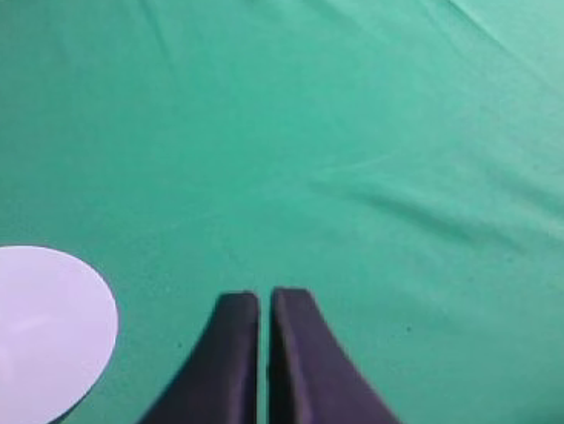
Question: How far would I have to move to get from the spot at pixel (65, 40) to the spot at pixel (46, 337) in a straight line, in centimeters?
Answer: 31.4 cm

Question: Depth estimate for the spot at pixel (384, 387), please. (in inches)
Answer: 14.0 in

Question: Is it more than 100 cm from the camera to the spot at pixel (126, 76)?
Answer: no

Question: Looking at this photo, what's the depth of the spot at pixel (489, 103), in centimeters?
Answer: 49.9 cm

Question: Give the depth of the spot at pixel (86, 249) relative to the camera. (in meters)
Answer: 0.438 m

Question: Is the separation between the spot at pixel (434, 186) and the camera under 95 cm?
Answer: yes

